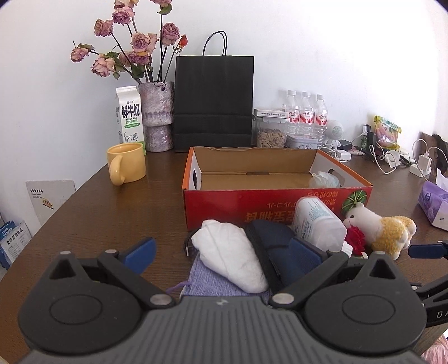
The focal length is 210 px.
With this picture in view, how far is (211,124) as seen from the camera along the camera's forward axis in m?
0.660

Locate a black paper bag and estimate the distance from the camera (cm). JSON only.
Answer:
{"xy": [214, 102], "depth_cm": 63.2}

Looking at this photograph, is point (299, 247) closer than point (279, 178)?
Yes

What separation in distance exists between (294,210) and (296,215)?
2.4 cm

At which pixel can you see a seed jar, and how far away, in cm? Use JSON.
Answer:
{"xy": [271, 132], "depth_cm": 67.0}

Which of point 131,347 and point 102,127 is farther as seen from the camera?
point 102,127

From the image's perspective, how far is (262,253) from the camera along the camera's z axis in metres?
0.214

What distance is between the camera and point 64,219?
0.316 metres

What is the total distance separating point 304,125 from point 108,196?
69.4 cm

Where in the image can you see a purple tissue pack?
[432, 200]

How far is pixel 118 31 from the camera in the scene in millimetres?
571

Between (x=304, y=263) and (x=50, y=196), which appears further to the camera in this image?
(x=50, y=196)

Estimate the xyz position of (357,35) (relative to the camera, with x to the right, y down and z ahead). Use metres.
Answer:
(0.598, -0.672, 0.594)

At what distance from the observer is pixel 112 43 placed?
0.594 m

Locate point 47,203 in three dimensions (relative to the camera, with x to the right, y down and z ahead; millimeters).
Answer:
(-992, 97, 874)

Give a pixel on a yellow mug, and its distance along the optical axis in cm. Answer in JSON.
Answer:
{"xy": [127, 162], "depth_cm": 44.5}

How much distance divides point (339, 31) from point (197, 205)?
3.014 feet

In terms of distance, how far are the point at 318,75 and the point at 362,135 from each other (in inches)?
13.13

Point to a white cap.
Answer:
(347, 249)

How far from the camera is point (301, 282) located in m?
0.067

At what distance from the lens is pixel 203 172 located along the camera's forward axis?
50.8cm

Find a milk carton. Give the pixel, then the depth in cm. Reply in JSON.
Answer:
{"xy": [130, 119], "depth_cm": 58.3}

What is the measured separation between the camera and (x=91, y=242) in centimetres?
27.2
